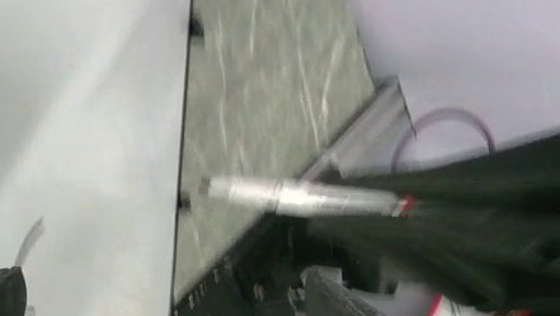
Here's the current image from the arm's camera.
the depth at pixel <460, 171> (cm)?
Roughly 21.3 cm.
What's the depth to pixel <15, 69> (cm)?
Looks like 21.7 cm.
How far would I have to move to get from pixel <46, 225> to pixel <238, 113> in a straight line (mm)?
Around 323 mm.
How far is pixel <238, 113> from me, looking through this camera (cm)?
55.1 cm.
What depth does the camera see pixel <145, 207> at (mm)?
It's roughly 378 mm from the lens.
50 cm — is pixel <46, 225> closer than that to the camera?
Yes
